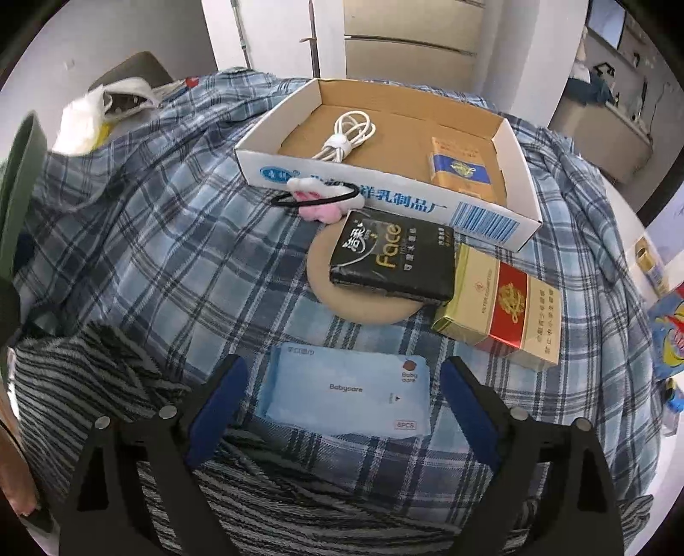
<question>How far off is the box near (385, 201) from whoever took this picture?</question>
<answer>18.3 cm.</answer>
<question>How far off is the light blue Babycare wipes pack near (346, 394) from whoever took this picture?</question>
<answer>13.9 cm.</answer>
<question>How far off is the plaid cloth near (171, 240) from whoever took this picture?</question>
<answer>19.1 cm.</answer>
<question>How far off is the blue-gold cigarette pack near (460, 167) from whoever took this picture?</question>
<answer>19.7 cm.</answer>
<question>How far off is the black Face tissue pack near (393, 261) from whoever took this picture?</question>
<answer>12.9 cm.</answer>
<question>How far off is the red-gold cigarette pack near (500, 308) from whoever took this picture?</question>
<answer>13.5 cm.</answer>
